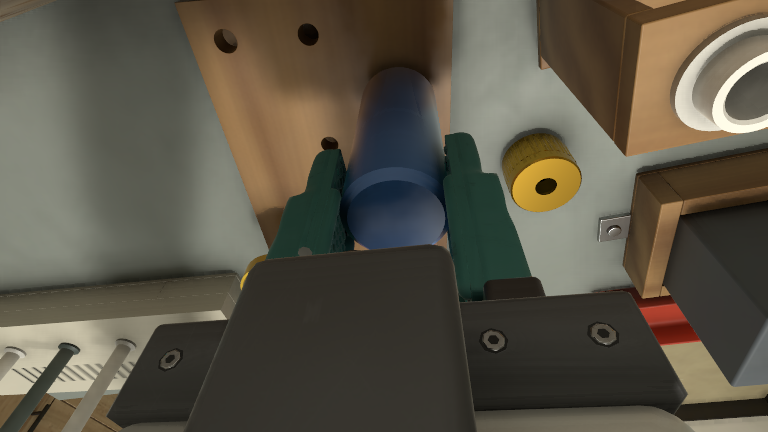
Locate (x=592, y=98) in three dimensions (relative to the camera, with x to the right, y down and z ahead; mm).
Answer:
(82, -46, 153)

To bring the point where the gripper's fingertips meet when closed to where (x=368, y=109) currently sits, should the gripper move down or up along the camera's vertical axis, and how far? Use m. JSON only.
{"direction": "up", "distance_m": 0.028}

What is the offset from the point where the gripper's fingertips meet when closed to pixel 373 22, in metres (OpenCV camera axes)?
(-0.011, -0.081, 0.040)

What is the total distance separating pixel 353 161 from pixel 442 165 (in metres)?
0.033

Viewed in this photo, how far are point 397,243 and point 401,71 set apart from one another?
9.6 centimetres

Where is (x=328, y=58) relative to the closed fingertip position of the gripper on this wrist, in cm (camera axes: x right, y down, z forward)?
(-3.5, -6.7, 5.3)

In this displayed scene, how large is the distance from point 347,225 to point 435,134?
5.3 centimetres

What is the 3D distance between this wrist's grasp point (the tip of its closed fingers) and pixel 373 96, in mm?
42

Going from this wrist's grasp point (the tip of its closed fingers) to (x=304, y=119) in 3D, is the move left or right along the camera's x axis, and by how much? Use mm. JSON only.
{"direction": "left", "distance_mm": 53}

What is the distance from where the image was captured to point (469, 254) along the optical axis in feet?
0.317

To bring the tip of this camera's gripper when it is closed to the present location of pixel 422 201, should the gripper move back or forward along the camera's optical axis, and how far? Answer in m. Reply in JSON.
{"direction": "back", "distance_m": 0.029}

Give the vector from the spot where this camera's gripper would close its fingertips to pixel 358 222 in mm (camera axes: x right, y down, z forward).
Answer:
(-14, 21, -22)

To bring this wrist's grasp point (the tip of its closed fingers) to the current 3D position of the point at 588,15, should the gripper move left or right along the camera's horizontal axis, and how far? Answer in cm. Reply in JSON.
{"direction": "right", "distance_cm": 6.9}

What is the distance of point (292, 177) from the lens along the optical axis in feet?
0.856

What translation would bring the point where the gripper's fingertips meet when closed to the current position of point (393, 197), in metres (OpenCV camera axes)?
(-0.002, 0.012, -0.029)

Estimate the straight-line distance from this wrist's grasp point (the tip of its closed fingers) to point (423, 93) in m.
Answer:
0.046

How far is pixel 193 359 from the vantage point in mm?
74

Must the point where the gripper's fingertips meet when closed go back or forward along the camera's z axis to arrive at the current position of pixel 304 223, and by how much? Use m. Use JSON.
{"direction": "back", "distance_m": 0.041}

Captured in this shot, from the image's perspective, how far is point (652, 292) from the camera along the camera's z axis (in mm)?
294

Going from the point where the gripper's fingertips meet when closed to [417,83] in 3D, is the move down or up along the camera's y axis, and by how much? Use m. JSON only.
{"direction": "up", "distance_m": 0.045}
